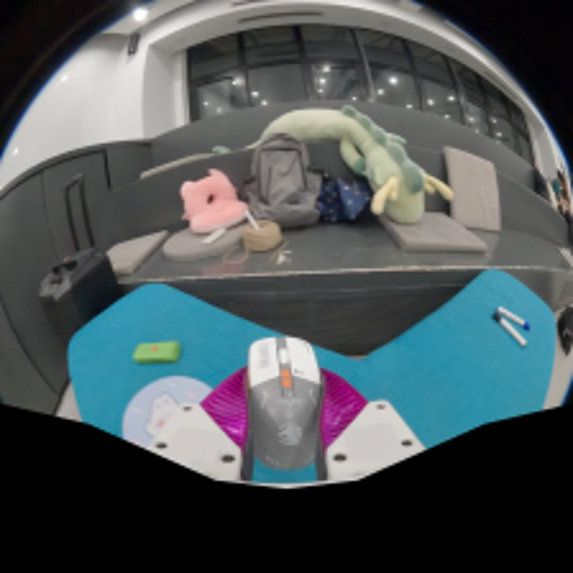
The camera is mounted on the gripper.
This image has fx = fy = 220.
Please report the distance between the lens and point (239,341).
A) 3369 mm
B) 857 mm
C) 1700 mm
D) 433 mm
D)
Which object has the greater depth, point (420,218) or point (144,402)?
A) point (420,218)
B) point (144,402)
A)
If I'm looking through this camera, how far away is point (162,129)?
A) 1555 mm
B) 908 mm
A)
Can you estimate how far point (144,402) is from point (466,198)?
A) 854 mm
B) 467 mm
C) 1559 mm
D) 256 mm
C)
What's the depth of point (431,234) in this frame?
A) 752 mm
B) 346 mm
A)
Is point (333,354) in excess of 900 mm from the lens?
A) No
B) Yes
A)
